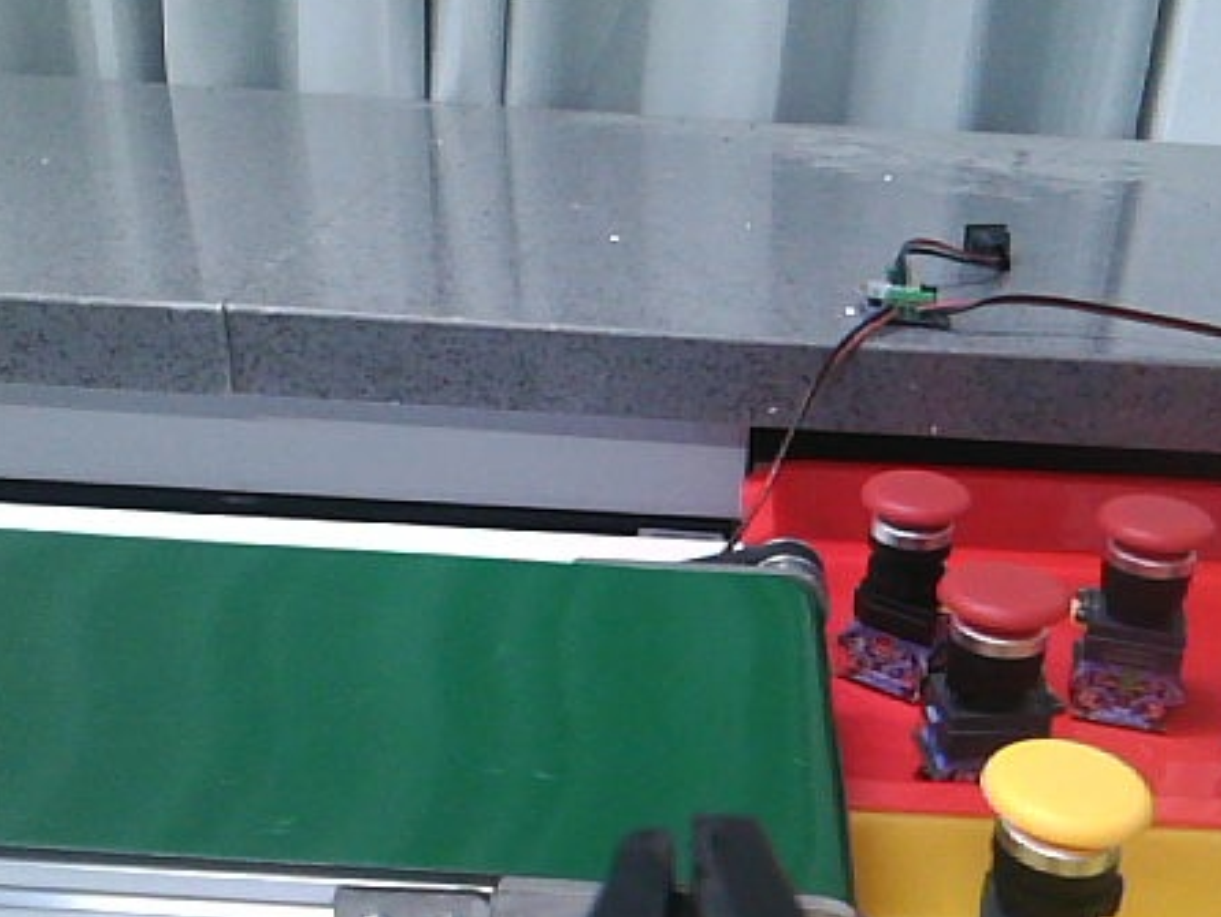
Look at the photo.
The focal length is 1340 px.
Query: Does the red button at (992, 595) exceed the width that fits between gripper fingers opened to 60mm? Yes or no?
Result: No.
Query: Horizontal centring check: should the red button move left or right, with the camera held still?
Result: Left.
